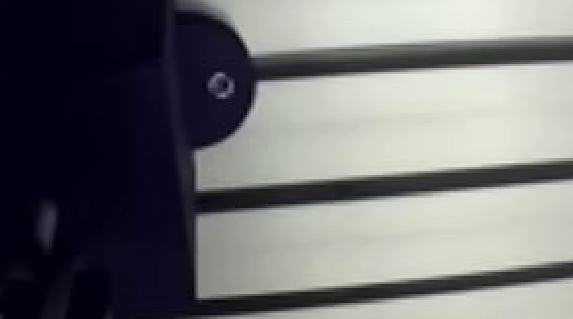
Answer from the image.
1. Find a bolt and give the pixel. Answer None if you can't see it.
(42,231)
